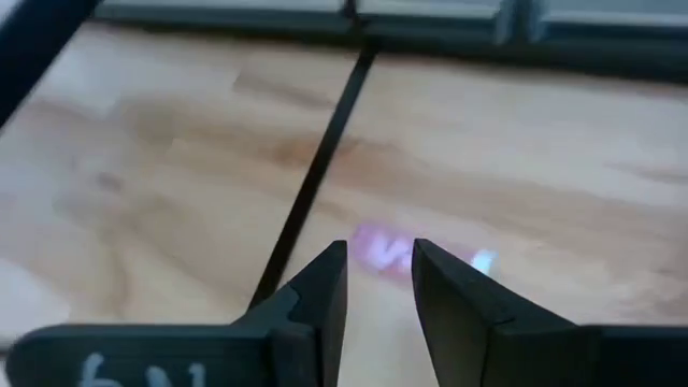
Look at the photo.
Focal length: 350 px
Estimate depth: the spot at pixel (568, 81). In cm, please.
approximately 19.1 cm
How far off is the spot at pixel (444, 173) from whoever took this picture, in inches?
approximately 7.5 in
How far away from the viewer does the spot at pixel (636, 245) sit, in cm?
approximately 15.0 cm
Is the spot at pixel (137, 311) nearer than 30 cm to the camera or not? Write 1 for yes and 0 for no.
1
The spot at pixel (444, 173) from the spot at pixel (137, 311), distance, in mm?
approximately 207 mm
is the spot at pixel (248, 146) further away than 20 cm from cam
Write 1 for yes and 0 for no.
1
